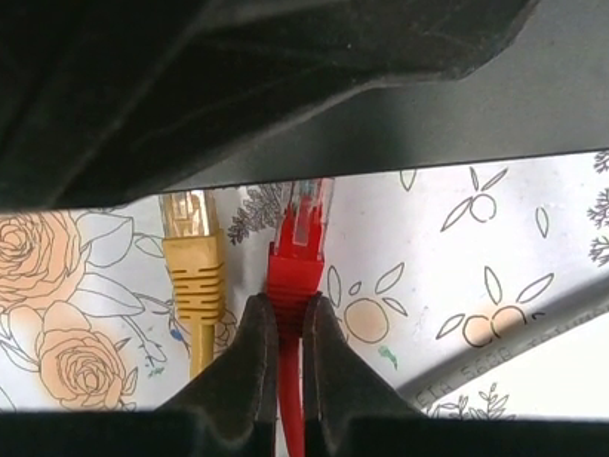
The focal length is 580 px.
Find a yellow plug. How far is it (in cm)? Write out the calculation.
Pixel: (191, 244)
Endpoints: (174, 287), (224, 276)
Span in the image = √((224 − 174)² + (287 − 276)²) = 51 px
Actual span ≈ 1.2 cm
Depth = focal length × actual span / span in the image = 580 × 1.2 / 51 = 13.6 cm
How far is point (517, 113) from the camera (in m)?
0.12
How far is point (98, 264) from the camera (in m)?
0.16
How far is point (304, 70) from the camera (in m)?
0.07
